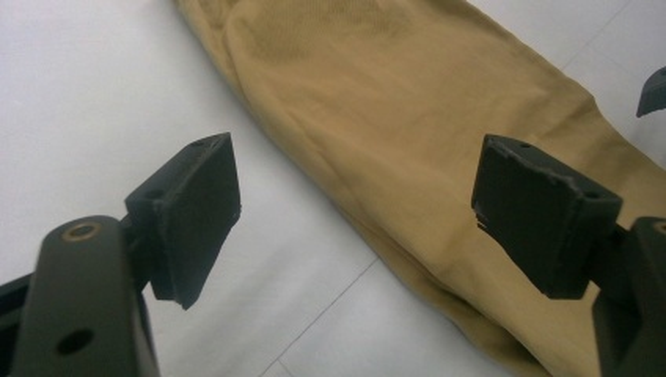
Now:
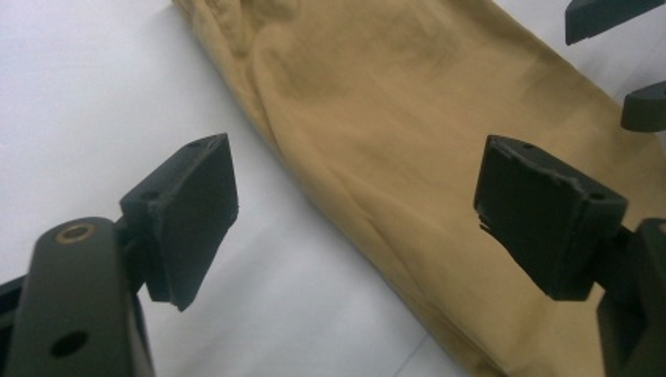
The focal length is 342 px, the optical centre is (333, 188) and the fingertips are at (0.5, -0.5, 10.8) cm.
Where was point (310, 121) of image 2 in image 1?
[273, 76]
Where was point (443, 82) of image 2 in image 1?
[396, 49]
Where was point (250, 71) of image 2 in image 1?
[224, 38]
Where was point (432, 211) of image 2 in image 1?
[379, 149]
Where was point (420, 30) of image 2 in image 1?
[374, 5]
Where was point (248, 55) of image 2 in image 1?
[224, 26]
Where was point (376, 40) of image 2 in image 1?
[334, 12]
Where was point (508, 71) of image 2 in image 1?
[457, 42]
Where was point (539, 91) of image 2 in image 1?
[486, 59]
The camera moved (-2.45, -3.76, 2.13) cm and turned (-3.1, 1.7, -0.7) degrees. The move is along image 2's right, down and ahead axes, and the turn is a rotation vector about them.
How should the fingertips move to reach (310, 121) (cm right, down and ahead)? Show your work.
Match in image 1: (273, 76)
Lens distortion: small
With the camera's turn undone = (273, 76) rotated by (3.1, -1.7, 0.7) degrees = (263, 54)
Shift in y = 54 − 121 = -67 px
Pixels from centre = 54 − 188 = -134 px
Depth = (focal length × move down − pixels from centre × move ahead) ÷ shift = (342 × (-3.76) − (-134) × 2.13) ÷ (-67) = (-1285.92 − (-285.42)) ÷ (-67) = -1000.5 ÷ (-67) = 14.9 cm
Right of the camera = (x − centre x) × depth ÷ focal length = (310 − 333) × 14.9 ÷ 342 = -1.0 cm
Down from the camera = (y − centre y) × depth ÷ focal length = (121 − 188) × 14.9 ÷ 342 = -2.9 cm
From the fingertips = (right, down, depth) − fingertips = (-1.0, -2.9, 14.9) − (0.5, -0.5, 10.8) = (-1.5, -2.4, 4.1) cm
Between the fingers? no
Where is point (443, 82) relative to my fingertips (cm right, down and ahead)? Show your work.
Match in image 1: (396, 49)
Lens distortion: small
With the camera's turn undone = (396, 49) rotated by (3.1, -1.7, 0.7) degrees = (389, 28)
Shift in x = 389 − 443 = -54 px
Pixels from centre = 389 − 333 = 56 px
Depth = (focal length × move right − pixels from centre × move ahead) ÷ shift = (342 × (-2.45) − 56 × 2.13) ÷ (-54) = (-837.9 − 119.28) ÷ (-54) = -957.18 ÷ (-54) = 17.7 cm
Right of the camera = (x − centre x) × depth ÷ focal length = (443 − 333) × 17.7 ÷ 342 = 5.7 cm
Down from the camera = (y − centre y) × depth ÷ focal length = (82 − 188) × 17.7 ÷ 342 = -5.5 cm
From the fingertips = (right, down, depth) − fingertips = (5.7, -5.5, 17.7) − (0.5, -0.5, 10.8) = (5.2, -5.0, 6.9) cm
Between the fingers? no
